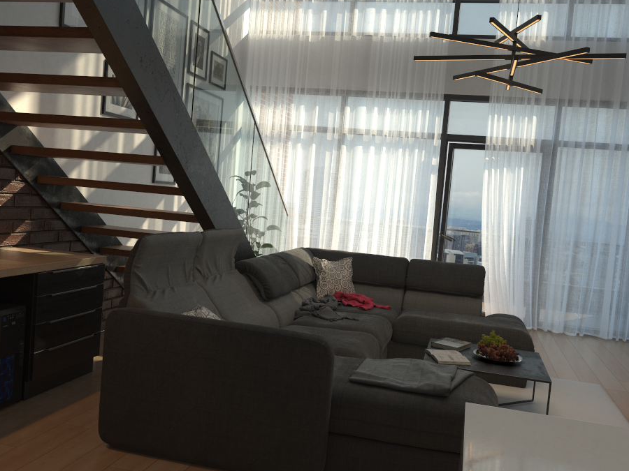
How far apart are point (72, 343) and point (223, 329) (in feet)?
4.75

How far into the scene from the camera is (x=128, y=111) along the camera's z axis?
5.05 meters

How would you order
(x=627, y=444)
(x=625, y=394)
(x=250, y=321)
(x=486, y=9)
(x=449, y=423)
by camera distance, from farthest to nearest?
(x=486, y=9) > (x=625, y=394) > (x=250, y=321) > (x=449, y=423) > (x=627, y=444)

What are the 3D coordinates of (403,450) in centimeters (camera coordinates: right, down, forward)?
(38, 91, 261)

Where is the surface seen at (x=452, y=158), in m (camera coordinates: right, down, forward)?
(1.60, -0.89, 7.17)

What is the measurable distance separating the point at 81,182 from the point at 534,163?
456 cm

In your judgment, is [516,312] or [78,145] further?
[516,312]

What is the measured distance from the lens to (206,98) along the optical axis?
3804 mm

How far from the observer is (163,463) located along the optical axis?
2750 millimetres

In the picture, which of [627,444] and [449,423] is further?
[449,423]

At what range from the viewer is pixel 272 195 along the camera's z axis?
5211 mm

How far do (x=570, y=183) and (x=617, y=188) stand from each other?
0.45m

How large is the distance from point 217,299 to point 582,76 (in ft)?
16.0

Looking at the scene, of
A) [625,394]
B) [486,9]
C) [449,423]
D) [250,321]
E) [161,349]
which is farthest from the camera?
[486,9]

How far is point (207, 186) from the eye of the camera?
12.6 ft

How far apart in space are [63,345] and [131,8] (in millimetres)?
1912

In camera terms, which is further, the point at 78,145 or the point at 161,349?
the point at 78,145

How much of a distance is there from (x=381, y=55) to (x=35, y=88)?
4449 millimetres

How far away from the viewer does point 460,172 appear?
7154mm

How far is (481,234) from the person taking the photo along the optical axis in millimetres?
6565

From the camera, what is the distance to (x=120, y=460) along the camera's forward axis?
2.75 m

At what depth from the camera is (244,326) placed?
2676 millimetres

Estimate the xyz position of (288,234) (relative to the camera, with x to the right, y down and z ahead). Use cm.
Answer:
(-30, -2, 720)
